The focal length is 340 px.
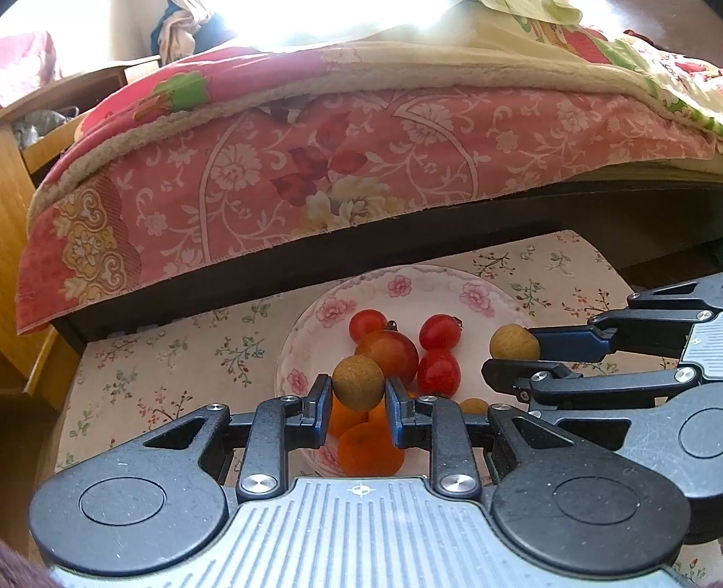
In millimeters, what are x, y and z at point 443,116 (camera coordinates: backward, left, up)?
(-248, -70, 159)

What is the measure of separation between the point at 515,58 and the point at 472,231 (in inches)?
7.24

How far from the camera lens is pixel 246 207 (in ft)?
0.872

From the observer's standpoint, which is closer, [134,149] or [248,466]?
[248,466]

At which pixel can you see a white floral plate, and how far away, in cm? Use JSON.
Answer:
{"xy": [316, 326], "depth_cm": 25.2}

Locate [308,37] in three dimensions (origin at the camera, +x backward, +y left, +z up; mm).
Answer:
(-220, 45, 229)

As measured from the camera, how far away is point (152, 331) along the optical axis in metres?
0.301

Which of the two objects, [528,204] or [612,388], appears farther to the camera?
[528,204]

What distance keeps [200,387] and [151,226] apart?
0.493 ft

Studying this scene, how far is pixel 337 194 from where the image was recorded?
0.273 metres

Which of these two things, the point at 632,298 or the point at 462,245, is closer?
the point at 632,298

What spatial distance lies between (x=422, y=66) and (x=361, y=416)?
0.884ft

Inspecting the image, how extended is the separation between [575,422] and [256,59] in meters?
0.299

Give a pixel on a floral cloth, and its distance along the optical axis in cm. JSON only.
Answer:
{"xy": [180, 362], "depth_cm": 27.3}

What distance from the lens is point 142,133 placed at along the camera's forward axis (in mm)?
210

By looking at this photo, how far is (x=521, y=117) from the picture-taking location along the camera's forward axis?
0.827ft

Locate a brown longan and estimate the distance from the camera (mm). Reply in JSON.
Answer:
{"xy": [357, 384], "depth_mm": 144}

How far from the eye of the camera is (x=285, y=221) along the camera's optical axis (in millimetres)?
277

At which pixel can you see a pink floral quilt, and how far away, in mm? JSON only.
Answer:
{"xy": [316, 172], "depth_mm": 262}

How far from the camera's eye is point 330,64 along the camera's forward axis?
212 millimetres

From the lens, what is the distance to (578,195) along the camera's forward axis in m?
0.307
